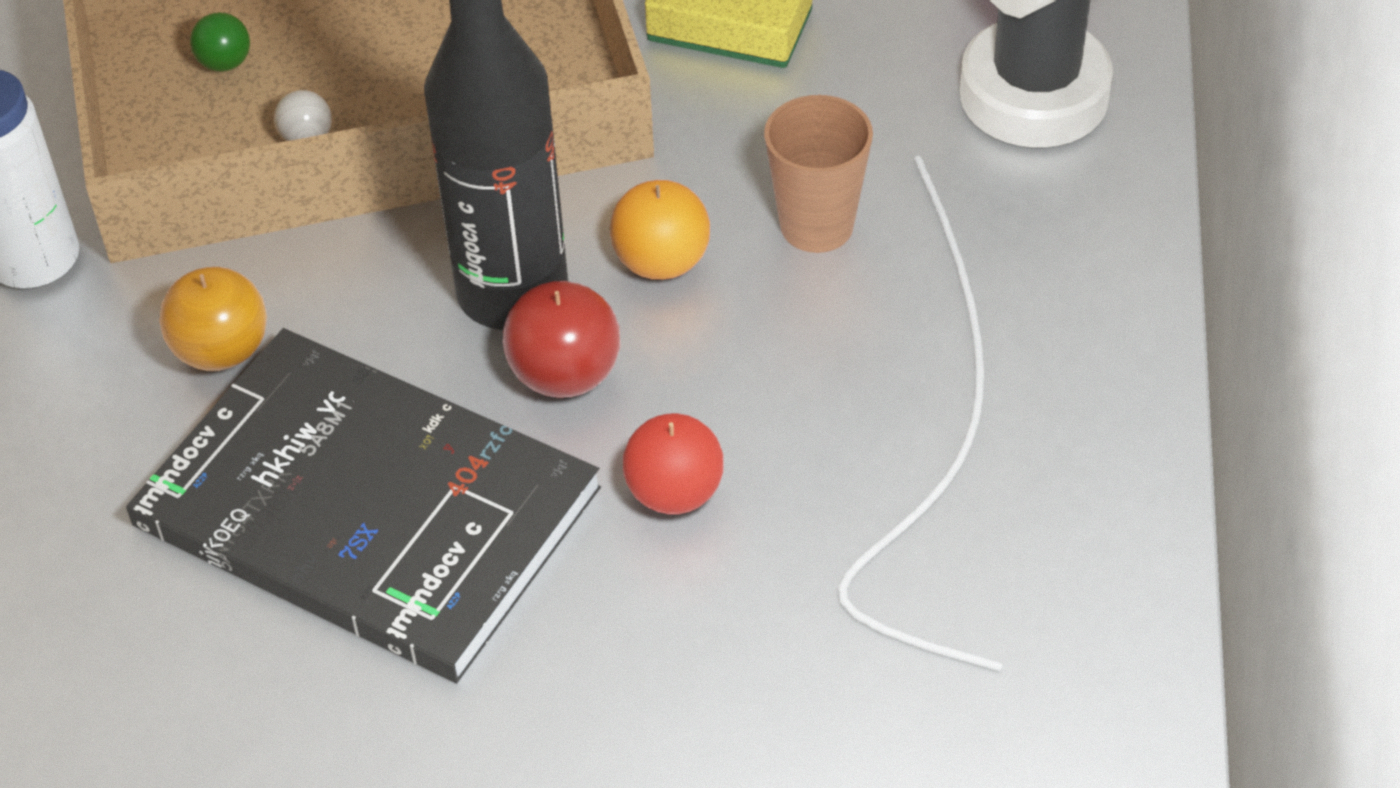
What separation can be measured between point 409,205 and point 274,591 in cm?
33.0

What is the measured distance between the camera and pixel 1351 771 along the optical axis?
131.8cm

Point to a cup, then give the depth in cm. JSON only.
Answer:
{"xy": [818, 193], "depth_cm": 157.2}

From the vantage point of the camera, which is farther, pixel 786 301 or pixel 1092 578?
pixel 786 301

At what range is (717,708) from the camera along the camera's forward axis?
1403 millimetres

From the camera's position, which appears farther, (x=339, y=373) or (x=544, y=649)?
(x=339, y=373)

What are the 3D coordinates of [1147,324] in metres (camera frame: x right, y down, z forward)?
(0.293, -0.046, 1.580)

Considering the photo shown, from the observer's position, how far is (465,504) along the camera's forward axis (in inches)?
58.12

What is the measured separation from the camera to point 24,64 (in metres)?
1.765

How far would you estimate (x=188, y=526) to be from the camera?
147.1 cm

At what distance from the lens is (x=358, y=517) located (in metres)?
1.472

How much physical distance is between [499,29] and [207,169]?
0.907 feet

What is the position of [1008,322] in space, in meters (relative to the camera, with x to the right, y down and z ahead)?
(0.203, -0.047, 1.584)

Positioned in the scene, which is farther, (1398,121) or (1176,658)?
(1176,658)

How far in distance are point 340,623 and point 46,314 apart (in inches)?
13.28

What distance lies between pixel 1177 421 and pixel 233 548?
0.594m

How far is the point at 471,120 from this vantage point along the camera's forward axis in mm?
1445

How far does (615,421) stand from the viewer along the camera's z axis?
1.540 meters
